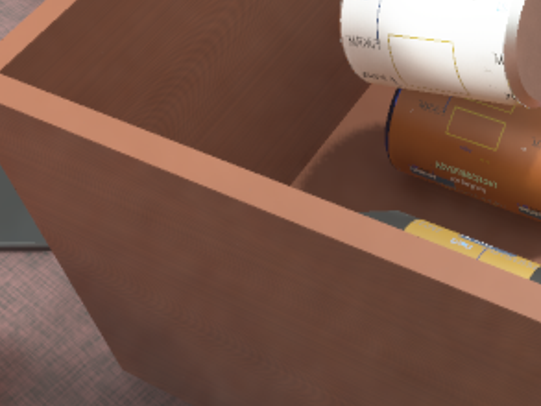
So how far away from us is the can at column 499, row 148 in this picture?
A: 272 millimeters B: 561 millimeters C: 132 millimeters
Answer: B
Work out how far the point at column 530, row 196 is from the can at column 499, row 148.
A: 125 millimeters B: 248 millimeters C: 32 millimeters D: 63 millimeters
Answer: C
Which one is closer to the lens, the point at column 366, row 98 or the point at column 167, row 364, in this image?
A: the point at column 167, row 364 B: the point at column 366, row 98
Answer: A
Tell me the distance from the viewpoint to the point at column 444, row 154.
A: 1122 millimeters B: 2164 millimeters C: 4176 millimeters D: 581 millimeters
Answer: D
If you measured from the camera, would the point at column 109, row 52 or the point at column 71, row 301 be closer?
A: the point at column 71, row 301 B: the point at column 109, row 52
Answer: B
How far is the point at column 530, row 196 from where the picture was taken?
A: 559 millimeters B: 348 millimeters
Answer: A
